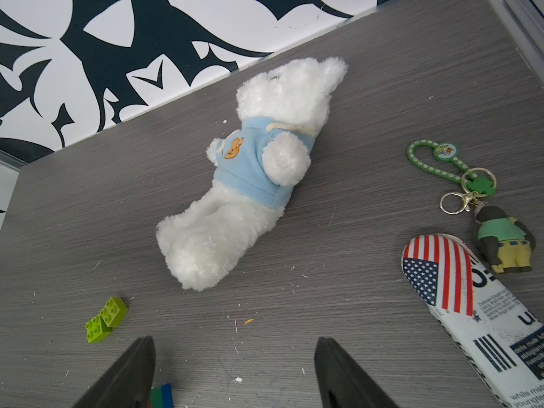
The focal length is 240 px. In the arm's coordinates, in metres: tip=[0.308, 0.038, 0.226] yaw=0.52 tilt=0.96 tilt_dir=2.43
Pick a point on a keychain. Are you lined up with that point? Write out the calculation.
Keychain: pixel (504, 236)
Going straight down, the gripper lands at: (321, 336)
Offset right in the picture ≈ 0.180 m
Offset up in the picture ≈ 0.083 m
Picture right, in the arm's axes = (cos(yaw), sin(yaw)) = (cos(0.52), sin(0.52)) = (0.868, 0.497)
Picture up, in the arm's axes = (-sin(yaw), cos(yaw)) = (-0.497, 0.868)
Move = offset right * picture right + offset up * picture up = 0.180 * (0.868, 0.497) + 0.083 * (-0.497, 0.868) = (0.115, 0.162) m
New position = tip + move = (0.308, 0.038) + (0.115, 0.162) = (0.423, 0.200) m
Distance to move = sqrt(0.115^2 + 0.162^2) = 0.199 m
Lined up (within 0.02 m)? 0.199 >= 0.02, so no
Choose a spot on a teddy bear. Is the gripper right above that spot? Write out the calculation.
Teddy bear: pixel (266, 102)
Going straight down, the gripper lands at: (321, 336)
Offset right in the picture ≈ -0.016 m
Offset up in the picture ≈ 0.243 m
Picture right, in the arm's axes = (cos(yaw), sin(yaw)) = (cos(0.52), sin(0.52)) = (0.868, 0.497)
Picture up, in the arm's axes = (-sin(yaw), cos(yaw)) = (-0.497, 0.868)
Move = offset right * picture right + offset up * picture up = -0.016 * (0.868, 0.497) + 0.243 * (-0.497, 0.868) = (-0.135, 0.203) m
New position = tip + move = (0.308, 0.038) + (-0.135, 0.203) = (0.173, 0.241) m
Distance to move = sqrt((-0.135)^2 + 0.203^2) = 0.244 m
Lined up (within 0.02 m)? 0.244 >= 0.02, so no
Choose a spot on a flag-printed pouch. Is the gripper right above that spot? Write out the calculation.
Flag-printed pouch: pixel (502, 320)
Going straight down, the gripper lands at: (321, 336)
Offset right in the picture ≈ 0.151 m
Offset up in the picture ≈ 0.015 m
Picture right, in the arm's axes = (cos(yaw), sin(yaw)) = (cos(0.52), sin(0.52)) = (0.868, 0.497)
Picture up, in the arm's axes = (-sin(yaw), cos(yaw)) = (-0.497, 0.868)
Move = offset right * picture right + offset up * picture up = 0.151 * (0.868, 0.497) + 0.015 * (-0.497, 0.868) = (0.124, 0.088) m
New position = tip + move = (0.308, 0.038) + (0.124, 0.088) = (0.432, 0.126) m
Distance to move = sqrt(0.124^2 + 0.088^2) = 0.152 m
Lined up (within 0.02 m)? 0.152 >= 0.02, so no
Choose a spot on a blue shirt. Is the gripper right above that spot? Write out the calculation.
Blue shirt: pixel (241, 172)
Going straight down, the gripper lands at: (321, 336)
Offset right in the picture ≈ -0.057 m
Offset up in the picture ≈ 0.165 m
Picture right, in the arm's axes = (cos(yaw), sin(yaw)) = (cos(0.52), sin(0.52)) = (0.868, 0.497)
Picture up, in the arm's axes = (-sin(yaw), cos(yaw)) = (-0.497, 0.868)
Move = offset right * picture right + offset up * picture up = -0.057 * (0.868, 0.497) + 0.165 * (-0.497, 0.868) = (-0.131, 0.115) m
New position = tip + move = (0.308, 0.038) + (-0.131, 0.115) = (0.177, 0.153) m
Distance to move = sqrt((-0.131)^2 + 0.115^2) = 0.174 m
Lined up (within 0.02 m)? 0.174 >= 0.02, so no
